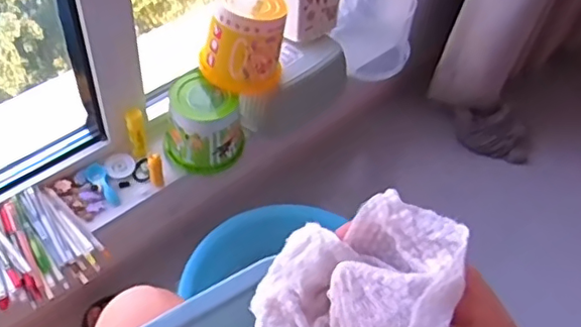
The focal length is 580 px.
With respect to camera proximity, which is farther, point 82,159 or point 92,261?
point 82,159

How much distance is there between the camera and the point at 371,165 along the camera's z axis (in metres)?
1.542

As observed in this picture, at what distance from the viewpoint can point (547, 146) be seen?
4.439ft

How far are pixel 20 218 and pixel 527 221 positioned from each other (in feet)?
3.723

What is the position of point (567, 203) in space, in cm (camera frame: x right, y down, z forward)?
(60.7, 8.6, 136.4)

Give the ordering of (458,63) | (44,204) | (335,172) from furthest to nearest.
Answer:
(335,172)
(458,63)
(44,204)

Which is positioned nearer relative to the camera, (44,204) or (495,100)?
(44,204)

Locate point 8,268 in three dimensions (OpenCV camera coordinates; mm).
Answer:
(-407, 153, 813)

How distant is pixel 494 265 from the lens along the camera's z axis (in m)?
1.565

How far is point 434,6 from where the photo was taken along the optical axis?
1222 mm

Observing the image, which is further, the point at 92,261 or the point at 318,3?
the point at 318,3

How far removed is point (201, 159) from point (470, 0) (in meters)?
0.654

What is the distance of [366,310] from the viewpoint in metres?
0.254

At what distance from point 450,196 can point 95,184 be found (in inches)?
36.51

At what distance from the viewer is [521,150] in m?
1.342

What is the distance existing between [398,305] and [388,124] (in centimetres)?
125.7

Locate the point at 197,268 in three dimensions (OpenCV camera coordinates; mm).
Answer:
(-148, 166, 919)

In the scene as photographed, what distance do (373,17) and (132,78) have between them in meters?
0.563

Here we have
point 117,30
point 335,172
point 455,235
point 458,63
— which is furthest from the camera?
point 335,172

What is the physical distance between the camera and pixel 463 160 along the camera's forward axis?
4.759ft

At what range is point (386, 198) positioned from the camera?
288 millimetres

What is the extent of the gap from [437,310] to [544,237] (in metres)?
1.313

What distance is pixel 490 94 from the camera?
133.4 centimetres
